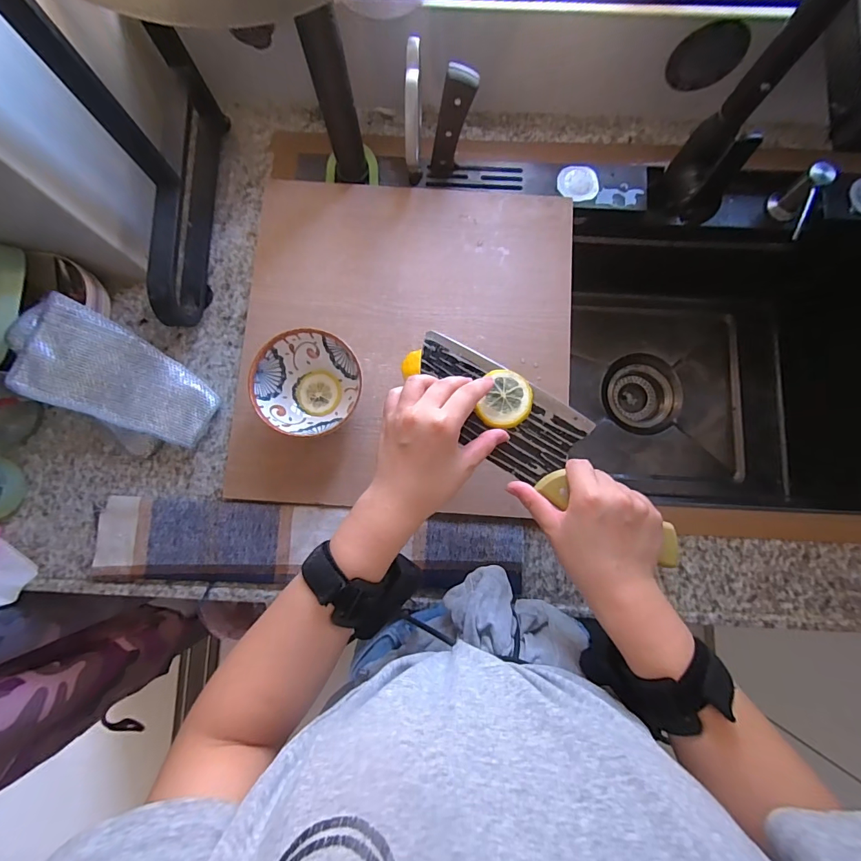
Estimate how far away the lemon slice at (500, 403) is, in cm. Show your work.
Edge pixels: (504, 368), (504, 430)
Actual span across the line of sight ≈ 5.4 cm
Apparent span = 430 - 368 = 62 px
Focal length ≈ 420 px
Depth = focal length * actual span / apparent span = 420 * 5.4 / 62 = 36.6 cm
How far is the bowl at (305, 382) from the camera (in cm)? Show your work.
Edge pixels: (248, 382), (361, 382)
Actual span across the line of sight ≈ 12.1 cm
Apparent span = 361 - 248 = 113 px
Depth = focal length * actual span / apparent span = 420 * 12.1 / 113 = 45.0 cm
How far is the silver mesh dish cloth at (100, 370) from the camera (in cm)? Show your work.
Edge pixels: (9, 329), (208, 428)
Actual span across the line of sight ≈ 23.5 cm
Apparent span = sqrt((208 - 9)^2 + (428 - 329)^2) = 222 px
Depth = focal length * actual span / apparent span = 420 * 23.5 / 222 = 44.5 cm
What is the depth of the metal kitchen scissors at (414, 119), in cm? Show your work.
Edge pixels: (411, 35), (413, 185)
Actual span across the line of sight ≈ 16.5 cm
Apparent span = sqrt((413 - 411)^2 + (185 - 35)^2) = 150 px
Depth = focal length * actual span / apparent span = 420 * 16.5 / 150 = 46.2 cm
